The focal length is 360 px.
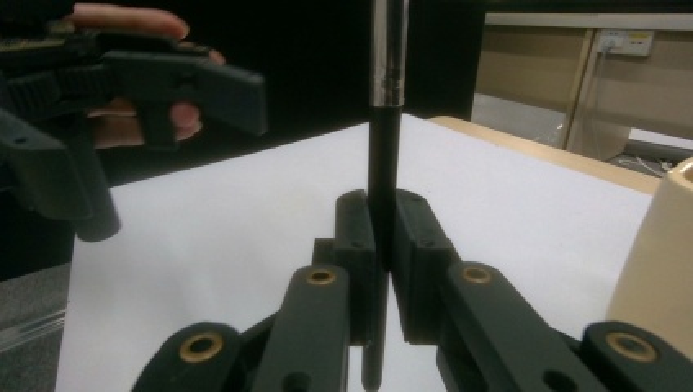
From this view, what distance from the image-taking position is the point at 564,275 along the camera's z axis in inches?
10.26

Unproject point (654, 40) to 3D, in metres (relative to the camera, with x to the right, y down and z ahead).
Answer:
(1.008, -0.510, 1.156)

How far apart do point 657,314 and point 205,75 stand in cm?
24.4

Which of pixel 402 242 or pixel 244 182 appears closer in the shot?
pixel 402 242

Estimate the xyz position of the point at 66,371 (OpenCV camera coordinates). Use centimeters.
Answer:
(-17.4, 10.9, 22.0)

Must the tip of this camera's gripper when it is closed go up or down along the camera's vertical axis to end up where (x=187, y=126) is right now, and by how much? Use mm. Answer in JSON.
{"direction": "up", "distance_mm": 42}

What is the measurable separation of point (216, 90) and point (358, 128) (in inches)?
16.25

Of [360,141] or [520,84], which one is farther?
[520,84]

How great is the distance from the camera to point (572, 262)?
273mm

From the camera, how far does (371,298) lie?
74 millimetres

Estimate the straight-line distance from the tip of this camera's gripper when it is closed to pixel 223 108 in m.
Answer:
0.096

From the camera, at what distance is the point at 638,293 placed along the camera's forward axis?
17.9cm

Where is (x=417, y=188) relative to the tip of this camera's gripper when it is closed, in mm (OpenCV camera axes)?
(69, -14, 276)

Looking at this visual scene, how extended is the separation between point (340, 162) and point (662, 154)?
1.914 meters

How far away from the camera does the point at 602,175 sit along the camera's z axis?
428 mm

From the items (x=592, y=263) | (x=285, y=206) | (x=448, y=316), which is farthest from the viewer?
(x=285, y=206)

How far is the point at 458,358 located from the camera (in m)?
0.067

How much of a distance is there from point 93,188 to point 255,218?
0.167 metres

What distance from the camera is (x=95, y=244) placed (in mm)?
335

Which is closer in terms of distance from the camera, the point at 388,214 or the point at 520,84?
the point at 388,214

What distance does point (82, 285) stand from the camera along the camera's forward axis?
0.288 m

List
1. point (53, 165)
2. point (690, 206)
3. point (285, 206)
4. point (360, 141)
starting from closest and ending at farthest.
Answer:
1. point (53, 165)
2. point (690, 206)
3. point (285, 206)
4. point (360, 141)

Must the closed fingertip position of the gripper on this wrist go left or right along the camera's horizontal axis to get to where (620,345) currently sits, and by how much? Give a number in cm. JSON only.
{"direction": "right", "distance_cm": 3.3}

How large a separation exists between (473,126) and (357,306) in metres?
0.580

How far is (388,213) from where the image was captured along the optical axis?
0.281 feet

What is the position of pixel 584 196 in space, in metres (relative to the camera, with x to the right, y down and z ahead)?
(0.239, 0.001, 0.355)

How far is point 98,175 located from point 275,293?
5.41 inches
